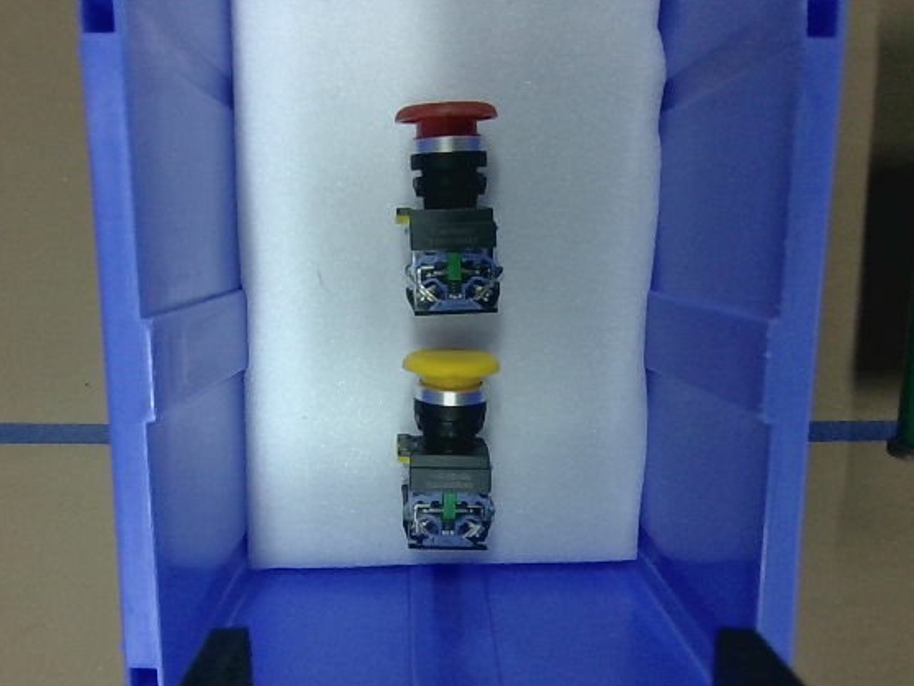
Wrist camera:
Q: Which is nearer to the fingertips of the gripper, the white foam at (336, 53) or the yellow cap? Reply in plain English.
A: Out of the white foam and the yellow cap, the TCP is closer to the yellow cap.
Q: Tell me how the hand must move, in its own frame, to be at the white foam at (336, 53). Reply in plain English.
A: In gripper coordinates, the offset from the fingertips to the white foam at (336, 53) is 5.1 cm left, 16.7 cm up and 16.2 cm forward.
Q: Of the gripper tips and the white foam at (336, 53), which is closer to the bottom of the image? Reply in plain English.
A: The gripper tips are closer to the bottom edge than the white foam at (336, 53).
